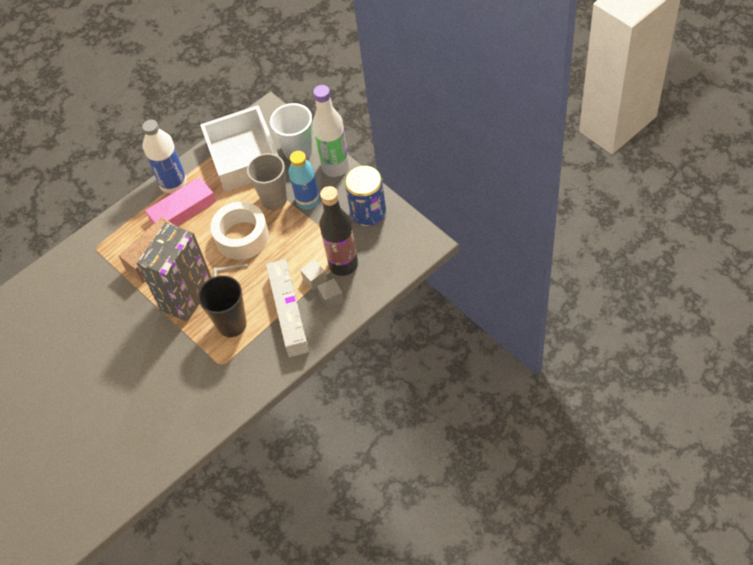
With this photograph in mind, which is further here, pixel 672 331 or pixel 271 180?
pixel 672 331

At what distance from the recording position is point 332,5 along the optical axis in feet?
12.57

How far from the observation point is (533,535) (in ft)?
8.97

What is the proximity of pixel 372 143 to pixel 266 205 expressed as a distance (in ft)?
4.38

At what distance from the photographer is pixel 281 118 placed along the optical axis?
7.323 ft

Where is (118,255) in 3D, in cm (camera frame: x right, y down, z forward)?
(-50.9, -5.3, 210.3)

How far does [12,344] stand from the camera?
208.1 centimetres

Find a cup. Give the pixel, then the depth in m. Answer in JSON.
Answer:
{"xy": [268, 180], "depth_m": 2.197}

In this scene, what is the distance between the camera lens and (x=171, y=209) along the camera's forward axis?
2.18 metres

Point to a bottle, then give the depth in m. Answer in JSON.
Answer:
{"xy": [303, 181], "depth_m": 2.117}

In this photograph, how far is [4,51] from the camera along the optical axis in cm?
385.1

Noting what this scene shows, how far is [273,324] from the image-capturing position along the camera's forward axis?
6.738 feet

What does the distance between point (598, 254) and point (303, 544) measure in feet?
3.97

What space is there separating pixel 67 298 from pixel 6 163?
162.3 cm

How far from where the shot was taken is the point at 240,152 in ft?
7.50

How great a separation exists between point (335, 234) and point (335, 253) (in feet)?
0.20

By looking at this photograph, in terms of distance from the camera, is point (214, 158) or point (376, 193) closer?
point (376, 193)

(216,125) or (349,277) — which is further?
(216,125)

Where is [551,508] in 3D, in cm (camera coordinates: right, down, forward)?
(45.4, 58.7, 276.9)
